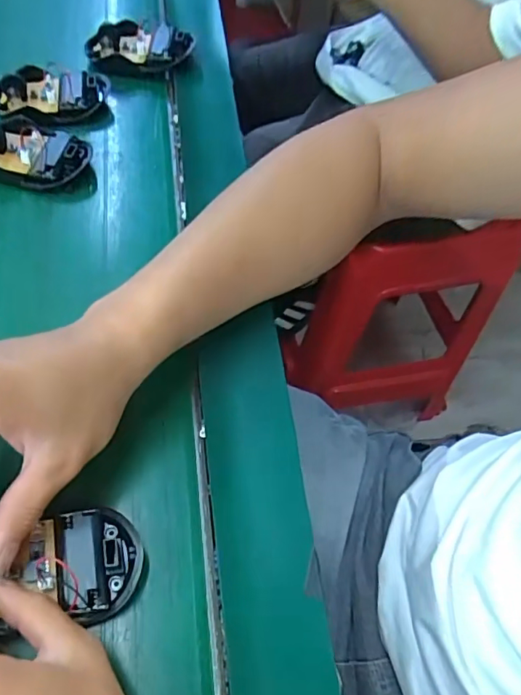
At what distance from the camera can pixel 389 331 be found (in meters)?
1.419

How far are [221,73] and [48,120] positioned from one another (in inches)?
6.05

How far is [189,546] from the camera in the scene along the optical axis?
25.5 centimetres

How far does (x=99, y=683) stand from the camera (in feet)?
0.571

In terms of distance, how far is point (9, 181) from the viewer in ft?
1.302

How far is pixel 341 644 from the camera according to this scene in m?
0.379

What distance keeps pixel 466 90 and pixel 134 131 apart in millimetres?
251

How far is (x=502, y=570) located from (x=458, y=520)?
4.2 centimetres

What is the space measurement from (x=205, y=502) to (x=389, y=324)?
3.962 feet

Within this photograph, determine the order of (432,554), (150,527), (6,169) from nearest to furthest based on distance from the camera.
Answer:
1. (150,527)
2. (432,554)
3. (6,169)

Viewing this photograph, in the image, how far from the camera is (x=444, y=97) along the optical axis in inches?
13.06

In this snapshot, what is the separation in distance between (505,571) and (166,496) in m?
0.204

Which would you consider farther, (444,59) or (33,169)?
(444,59)

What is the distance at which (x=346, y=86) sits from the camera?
78.9cm

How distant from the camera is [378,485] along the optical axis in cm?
45.5

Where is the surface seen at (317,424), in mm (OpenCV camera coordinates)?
(50, 81, 502)

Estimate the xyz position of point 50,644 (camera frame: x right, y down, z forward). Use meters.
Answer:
(-0.086, 0.121, 0.181)

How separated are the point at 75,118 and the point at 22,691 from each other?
431 millimetres

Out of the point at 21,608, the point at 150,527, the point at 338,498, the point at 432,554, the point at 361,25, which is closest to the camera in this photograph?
the point at 21,608

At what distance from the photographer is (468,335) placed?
1.067m

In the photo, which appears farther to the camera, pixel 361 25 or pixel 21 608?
pixel 361 25

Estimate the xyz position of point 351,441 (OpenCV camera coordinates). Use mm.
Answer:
(82, 98, 504)

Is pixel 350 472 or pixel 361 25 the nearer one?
pixel 350 472
